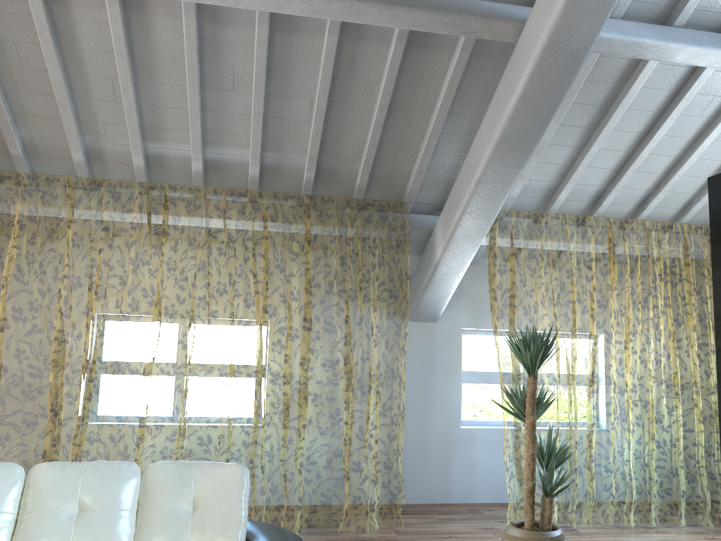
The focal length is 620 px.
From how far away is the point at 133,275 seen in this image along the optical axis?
34.4 feet

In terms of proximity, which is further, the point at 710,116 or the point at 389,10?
the point at 710,116

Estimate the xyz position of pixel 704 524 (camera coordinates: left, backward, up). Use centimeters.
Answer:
(-576, -1046, -425)

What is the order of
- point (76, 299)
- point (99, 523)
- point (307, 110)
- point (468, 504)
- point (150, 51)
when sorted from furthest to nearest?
point (76, 299)
point (468, 504)
point (307, 110)
point (150, 51)
point (99, 523)

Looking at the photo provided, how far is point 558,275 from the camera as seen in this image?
423 inches

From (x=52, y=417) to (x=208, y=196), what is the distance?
23.0 ft

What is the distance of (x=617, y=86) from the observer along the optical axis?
14.4 ft

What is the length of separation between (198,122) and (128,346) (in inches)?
269

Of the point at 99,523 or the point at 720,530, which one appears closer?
the point at 99,523

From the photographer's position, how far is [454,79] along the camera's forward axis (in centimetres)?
418

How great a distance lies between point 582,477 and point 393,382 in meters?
3.70

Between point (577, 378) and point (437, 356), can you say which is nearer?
point (437, 356)

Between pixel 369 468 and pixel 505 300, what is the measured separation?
3909 millimetres

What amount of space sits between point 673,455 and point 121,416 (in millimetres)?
8625

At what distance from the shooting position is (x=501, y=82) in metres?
3.89

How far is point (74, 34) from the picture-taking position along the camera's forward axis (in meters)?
3.83

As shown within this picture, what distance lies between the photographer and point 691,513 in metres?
10.9

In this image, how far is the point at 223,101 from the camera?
4311mm

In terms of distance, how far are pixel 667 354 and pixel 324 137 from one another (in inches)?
380

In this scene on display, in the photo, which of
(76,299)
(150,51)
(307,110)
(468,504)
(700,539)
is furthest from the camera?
(76,299)

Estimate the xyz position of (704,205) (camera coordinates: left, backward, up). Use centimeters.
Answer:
(-307, -557, 58)

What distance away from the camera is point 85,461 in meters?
9.74

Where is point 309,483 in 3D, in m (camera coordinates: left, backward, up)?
(0.80, -9.81, -3.34)
